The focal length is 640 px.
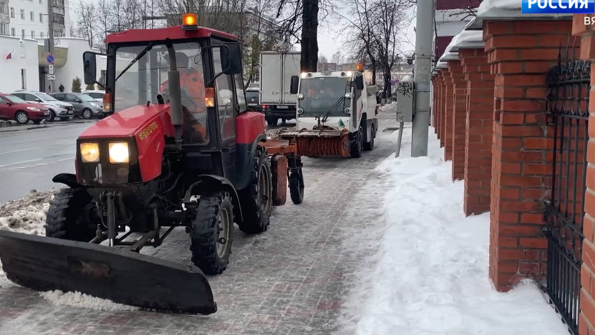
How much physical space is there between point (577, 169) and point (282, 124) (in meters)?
26.8

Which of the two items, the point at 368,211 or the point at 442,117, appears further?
the point at 442,117

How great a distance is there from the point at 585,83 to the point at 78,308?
168 inches

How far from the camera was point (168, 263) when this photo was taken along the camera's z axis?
5.00m

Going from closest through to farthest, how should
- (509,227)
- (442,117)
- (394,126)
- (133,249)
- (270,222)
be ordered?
1. (509,227)
2. (133,249)
3. (270,222)
4. (442,117)
5. (394,126)

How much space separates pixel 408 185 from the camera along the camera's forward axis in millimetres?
10531

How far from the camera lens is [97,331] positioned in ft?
16.3

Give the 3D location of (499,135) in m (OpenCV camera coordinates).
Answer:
(1.51, -0.24, 4.89)

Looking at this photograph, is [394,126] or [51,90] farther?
[51,90]

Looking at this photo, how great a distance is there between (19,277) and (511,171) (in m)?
4.33

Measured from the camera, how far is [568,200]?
4336 mm

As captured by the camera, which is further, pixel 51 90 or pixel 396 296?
pixel 51 90

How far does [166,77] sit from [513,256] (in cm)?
408

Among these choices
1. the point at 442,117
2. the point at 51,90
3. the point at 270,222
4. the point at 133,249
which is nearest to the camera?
the point at 133,249

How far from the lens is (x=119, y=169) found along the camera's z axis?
5.66 metres

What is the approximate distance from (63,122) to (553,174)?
3454 cm

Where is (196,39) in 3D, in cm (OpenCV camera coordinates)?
(-108, -136, 675)

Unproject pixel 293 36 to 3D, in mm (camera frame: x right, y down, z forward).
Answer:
(-130, -4623, 22707)

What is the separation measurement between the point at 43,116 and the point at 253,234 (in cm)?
2770

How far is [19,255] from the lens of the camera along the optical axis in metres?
5.61

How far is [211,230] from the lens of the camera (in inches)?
239

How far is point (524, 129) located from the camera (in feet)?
15.6

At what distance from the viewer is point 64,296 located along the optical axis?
5.56 m
